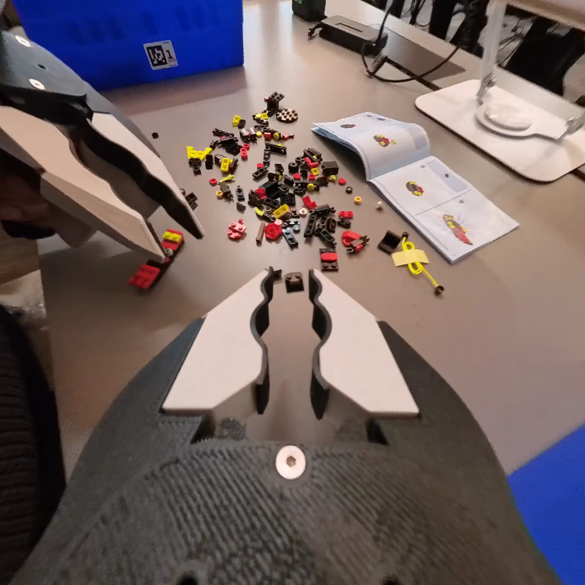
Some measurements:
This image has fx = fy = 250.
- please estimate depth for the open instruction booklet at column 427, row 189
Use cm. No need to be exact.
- 29cm
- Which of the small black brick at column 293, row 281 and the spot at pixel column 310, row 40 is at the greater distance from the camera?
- The spot at pixel column 310, row 40
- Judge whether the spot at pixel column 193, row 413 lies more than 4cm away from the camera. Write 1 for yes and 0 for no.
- 1
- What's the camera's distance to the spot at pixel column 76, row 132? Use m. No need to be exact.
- 0.16m
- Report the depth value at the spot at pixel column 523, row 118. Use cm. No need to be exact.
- 35cm
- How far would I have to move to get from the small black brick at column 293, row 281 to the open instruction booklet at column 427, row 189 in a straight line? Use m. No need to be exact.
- 0.20m
